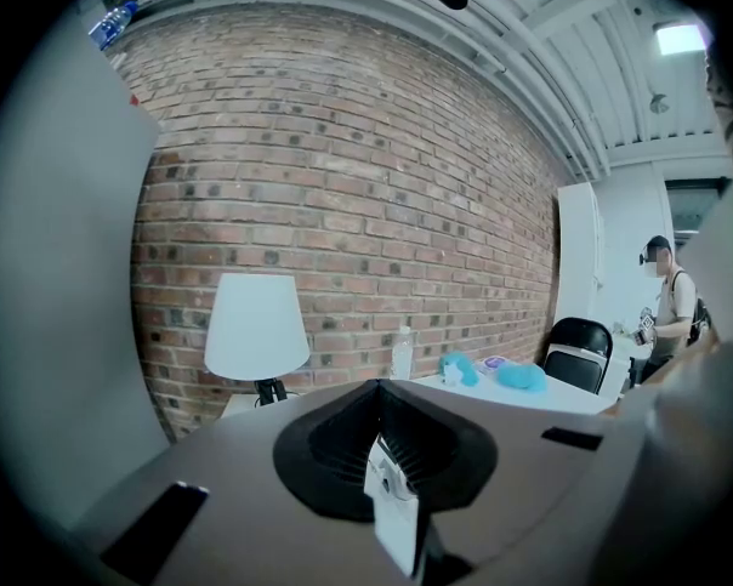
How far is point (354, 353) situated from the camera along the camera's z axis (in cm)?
56.2

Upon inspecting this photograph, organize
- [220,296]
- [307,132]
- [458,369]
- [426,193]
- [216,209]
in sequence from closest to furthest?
[220,296] → [216,209] → [307,132] → [426,193] → [458,369]

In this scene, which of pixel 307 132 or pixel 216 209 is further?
pixel 307 132

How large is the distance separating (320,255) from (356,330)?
24.7 cm

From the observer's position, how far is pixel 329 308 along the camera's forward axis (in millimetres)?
520

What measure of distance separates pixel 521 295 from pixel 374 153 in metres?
1.018

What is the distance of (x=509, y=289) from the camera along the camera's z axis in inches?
30.84

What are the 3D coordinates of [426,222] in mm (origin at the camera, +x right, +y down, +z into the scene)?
(206, -244, 585)

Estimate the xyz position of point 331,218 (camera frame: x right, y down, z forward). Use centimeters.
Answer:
(-9.9, -20.9, 48.9)

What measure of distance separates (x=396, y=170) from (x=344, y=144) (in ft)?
0.609

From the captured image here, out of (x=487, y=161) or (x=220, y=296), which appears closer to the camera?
(x=220, y=296)

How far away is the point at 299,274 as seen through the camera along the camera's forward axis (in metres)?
0.482

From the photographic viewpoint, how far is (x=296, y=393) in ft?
1.685

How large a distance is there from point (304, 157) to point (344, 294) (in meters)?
0.419

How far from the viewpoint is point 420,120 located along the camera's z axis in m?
0.524

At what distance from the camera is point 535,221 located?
2.714ft

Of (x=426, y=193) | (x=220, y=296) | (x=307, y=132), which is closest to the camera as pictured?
(x=220, y=296)

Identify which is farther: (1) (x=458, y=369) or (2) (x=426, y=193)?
(1) (x=458, y=369)

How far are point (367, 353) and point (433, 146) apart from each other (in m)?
0.800

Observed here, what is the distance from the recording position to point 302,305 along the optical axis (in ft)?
1.626

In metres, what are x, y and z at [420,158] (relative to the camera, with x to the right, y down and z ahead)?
(0.190, -0.483, 0.546)

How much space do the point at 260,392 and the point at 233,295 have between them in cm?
23.2

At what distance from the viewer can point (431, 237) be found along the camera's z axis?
1.965ft
